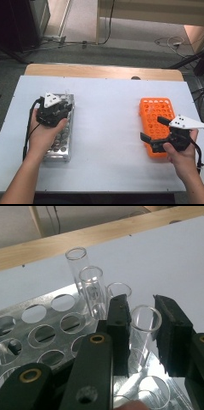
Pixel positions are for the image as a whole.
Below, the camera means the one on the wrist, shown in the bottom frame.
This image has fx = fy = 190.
Checking: how far is the metal rack at column 4, row 334 from my camera right now in millimeters? Tell me briefly.
Answer:
144 millimetres.
What is the distance between the camera and the surface at column 163, row 278 in millimeters? Tell me briefly.
Answer:
About 276 millimetres.
At what distance from the camera does the surface at column 80, row 263 appear in millimeters? Tell me briefly.
Answer:
Roughly 121 millimetres from the viewpoint.
How far away does the surface at column 6, row 257 sit from the point where this was shot in millimeters? Tell me briefly.
Answer:
361 millimetres.
distance from camera to the surface at column 122, row 281 in millimeters? Tell me briefly.
Answer:
Looks like 277 millimetres.
